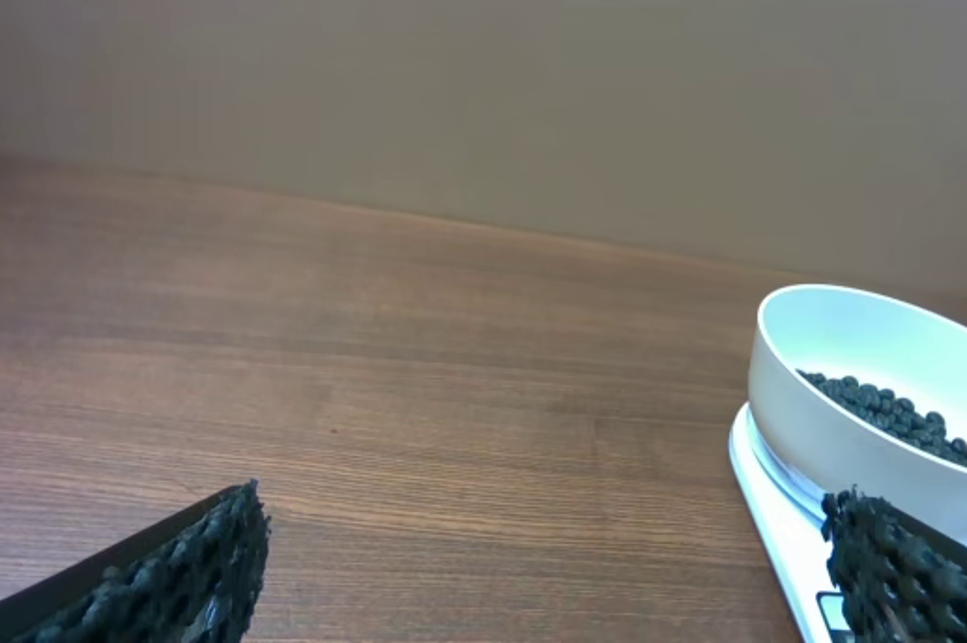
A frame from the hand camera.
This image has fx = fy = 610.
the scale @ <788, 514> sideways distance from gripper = Right: 12 cm
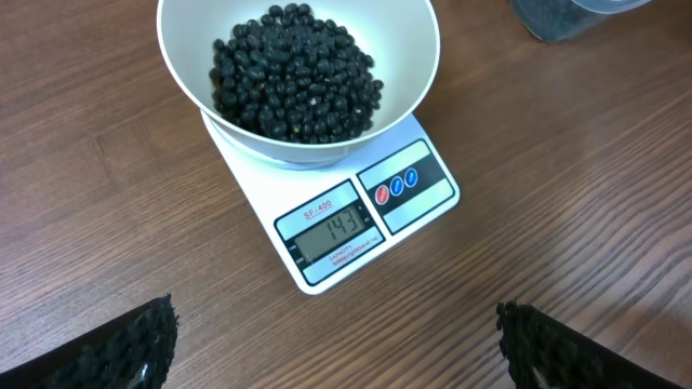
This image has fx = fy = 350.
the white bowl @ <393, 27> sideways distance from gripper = Right: 3 cm
